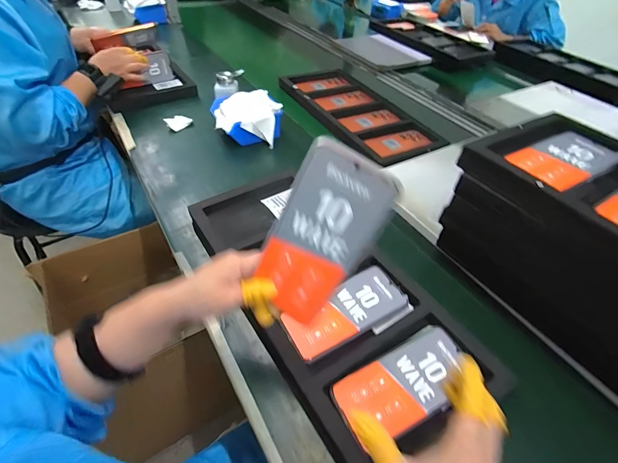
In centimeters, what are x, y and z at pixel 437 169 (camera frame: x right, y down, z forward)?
(28.2, -13.6, 72.7)

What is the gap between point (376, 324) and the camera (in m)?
0.44

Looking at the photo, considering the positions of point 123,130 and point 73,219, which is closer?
point 123,130

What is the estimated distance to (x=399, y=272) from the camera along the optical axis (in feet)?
1.63

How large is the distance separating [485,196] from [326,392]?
0.30 metres

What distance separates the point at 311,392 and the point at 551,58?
1495 millimetres

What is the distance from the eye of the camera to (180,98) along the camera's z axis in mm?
862

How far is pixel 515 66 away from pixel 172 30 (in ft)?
4.30

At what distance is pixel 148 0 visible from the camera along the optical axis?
1221 millimetres

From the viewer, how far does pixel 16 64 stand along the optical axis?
1.977ft

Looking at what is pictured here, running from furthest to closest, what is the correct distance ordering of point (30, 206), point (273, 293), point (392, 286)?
point (30, 206) > point (392, 286) > point (273, 293)

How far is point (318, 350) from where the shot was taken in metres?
0.41

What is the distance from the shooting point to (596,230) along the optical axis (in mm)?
329

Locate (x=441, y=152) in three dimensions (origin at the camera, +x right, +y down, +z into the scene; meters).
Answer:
(0.301, -0.180, 0.751)

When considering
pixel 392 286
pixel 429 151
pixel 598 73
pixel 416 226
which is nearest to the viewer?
pixel 392 286

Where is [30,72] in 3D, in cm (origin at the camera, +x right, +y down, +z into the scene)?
(-52.8, -30.0, 62.0)

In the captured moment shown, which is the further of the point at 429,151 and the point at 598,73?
the point at 598,73

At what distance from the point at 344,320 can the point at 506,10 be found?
1.75 m

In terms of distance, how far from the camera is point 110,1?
1.38 m

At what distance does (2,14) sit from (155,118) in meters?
0.29

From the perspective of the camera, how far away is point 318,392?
1.218 ft

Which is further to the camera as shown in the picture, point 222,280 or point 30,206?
point 30,206

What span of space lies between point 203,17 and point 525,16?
1529mm
